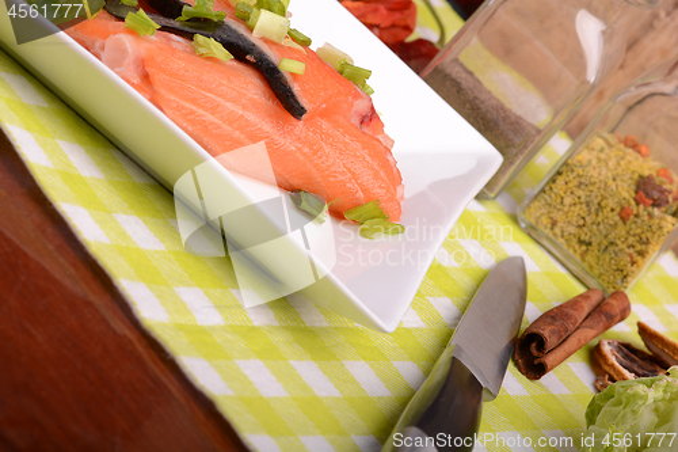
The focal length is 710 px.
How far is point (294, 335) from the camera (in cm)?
30.1
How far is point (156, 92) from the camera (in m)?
0.301
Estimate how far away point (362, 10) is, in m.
0.475
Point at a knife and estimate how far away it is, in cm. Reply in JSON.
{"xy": [467, 368], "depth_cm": 30.7}
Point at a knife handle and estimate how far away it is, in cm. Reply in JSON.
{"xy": [441, 411], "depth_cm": 27.5}
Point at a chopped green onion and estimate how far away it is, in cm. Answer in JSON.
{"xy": [365, 212], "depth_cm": 32.3}
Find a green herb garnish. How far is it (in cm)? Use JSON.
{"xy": [380, 228], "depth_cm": 32.1}
